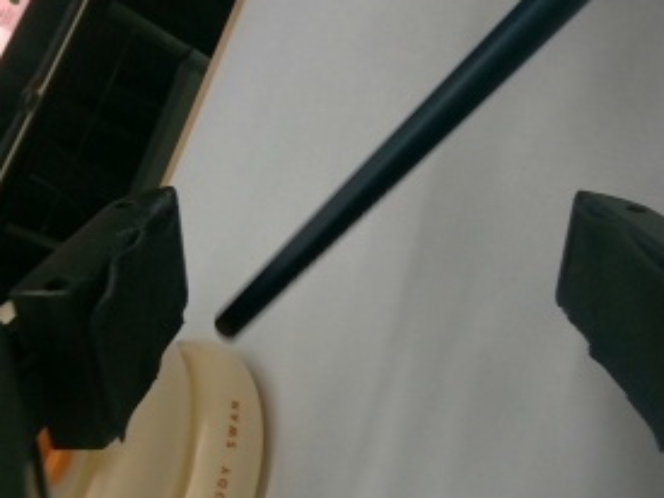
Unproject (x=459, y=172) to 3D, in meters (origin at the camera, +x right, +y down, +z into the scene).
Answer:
(0.044, -0.026, 0.179)

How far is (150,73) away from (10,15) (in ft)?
1.45

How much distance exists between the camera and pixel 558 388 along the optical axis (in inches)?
4.93

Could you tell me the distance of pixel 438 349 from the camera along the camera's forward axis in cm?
15.8

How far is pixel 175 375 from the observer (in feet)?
0.61

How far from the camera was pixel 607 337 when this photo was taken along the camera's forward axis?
0.09m

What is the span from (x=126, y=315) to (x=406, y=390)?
3.99 inches

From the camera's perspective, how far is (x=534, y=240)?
0.15 m

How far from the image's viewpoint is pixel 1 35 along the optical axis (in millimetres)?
1482

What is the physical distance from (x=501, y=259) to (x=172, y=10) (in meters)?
2.30

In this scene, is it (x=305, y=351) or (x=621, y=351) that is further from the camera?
(x=305, y=351)

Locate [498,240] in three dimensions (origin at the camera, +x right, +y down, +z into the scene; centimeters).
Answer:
(5.0, -0.3, 15.6)

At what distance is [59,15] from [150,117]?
1.308 feet

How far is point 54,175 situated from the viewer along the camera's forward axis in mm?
1631

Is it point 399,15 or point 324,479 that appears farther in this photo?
point 399,15

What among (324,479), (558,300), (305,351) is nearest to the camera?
(558,300)

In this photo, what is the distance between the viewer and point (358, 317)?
19.2 cm

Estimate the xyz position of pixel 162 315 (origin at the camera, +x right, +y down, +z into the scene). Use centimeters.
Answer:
(-3.1, 1.2, 9.7)

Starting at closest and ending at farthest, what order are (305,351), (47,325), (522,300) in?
(47,325), (522,300), (305,351)

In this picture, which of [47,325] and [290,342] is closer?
[47,325]

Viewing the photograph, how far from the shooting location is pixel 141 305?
8.8cm

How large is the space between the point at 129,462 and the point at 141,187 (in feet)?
5.62
